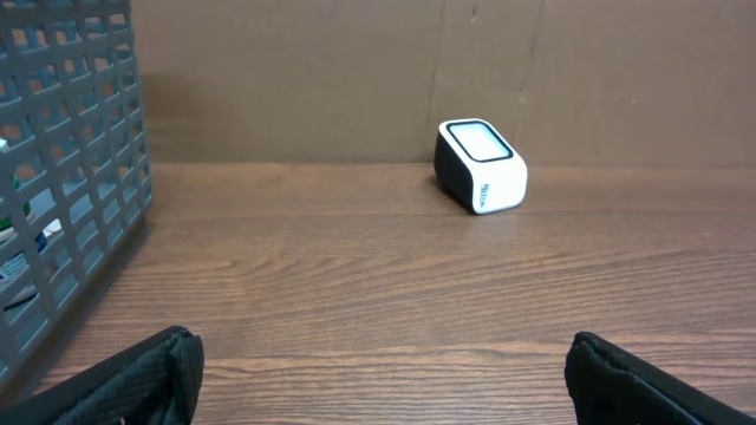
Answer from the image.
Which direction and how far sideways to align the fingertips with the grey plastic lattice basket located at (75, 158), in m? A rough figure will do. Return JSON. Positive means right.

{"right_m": -0.21}

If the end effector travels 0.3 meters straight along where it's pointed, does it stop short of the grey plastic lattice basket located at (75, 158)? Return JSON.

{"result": false}

